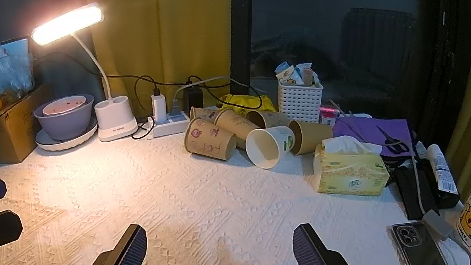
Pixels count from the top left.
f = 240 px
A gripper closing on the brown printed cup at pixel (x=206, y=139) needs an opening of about two inches.
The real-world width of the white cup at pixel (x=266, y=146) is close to four inches.
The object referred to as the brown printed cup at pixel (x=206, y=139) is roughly four inches long.
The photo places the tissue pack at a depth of thirteen inches.
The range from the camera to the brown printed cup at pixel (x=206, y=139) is seventeen inches.
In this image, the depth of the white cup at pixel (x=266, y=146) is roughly seventeen inches.
